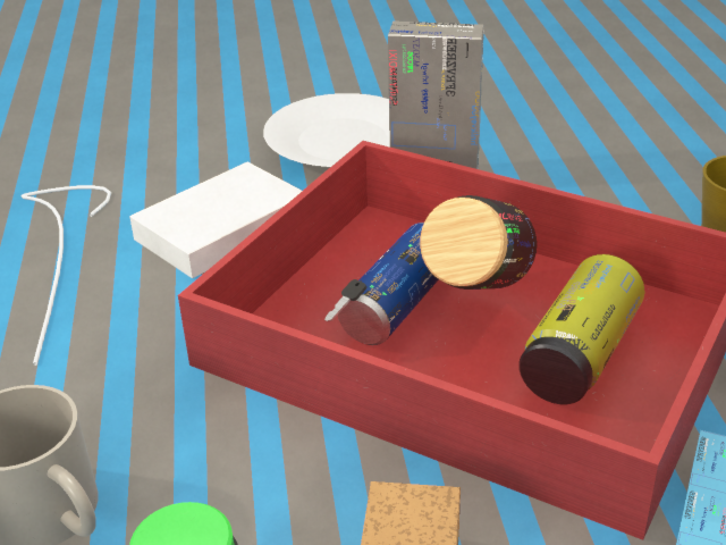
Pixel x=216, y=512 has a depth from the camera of 0.605 metres.
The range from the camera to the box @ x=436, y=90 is 1.039 metres.
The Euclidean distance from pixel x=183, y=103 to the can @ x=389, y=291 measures 0.541 metres.
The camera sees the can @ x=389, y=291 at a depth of 0.874 metres.
